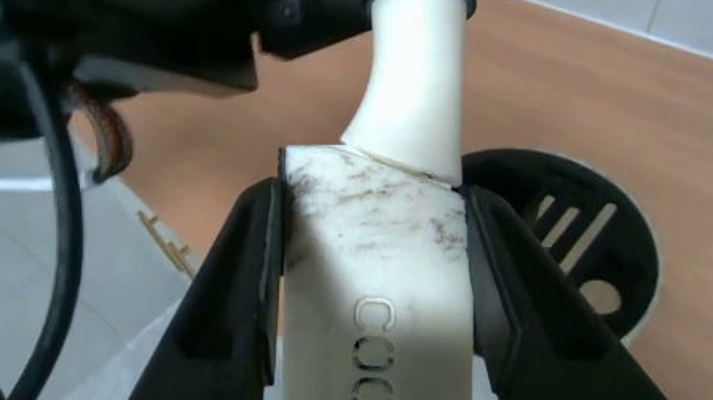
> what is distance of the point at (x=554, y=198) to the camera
324mm
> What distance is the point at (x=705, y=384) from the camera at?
430mm
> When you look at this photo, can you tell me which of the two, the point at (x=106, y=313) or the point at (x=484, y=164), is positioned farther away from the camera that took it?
the point at (x=106, y=313)
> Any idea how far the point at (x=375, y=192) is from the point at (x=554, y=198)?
228mm
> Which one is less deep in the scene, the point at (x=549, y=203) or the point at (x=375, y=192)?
the point at (x=375, y=192)
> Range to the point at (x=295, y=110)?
741mm
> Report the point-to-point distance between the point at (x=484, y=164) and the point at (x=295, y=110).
447mm
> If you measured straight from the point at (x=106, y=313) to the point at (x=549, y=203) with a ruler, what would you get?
1203mm
